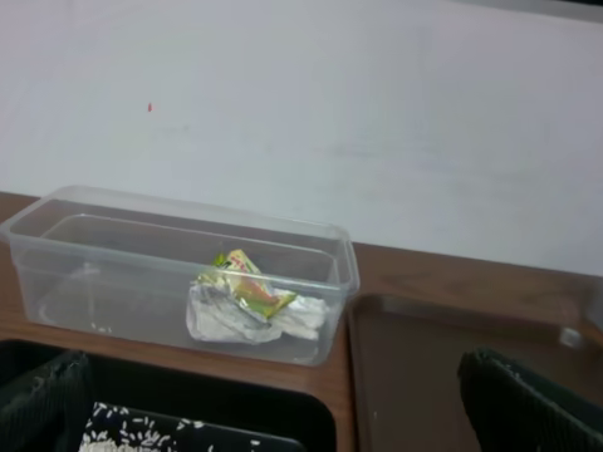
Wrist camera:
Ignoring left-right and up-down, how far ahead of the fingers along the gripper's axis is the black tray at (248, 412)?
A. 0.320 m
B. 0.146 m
B. 0.146 m
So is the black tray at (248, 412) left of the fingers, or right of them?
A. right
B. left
B. left
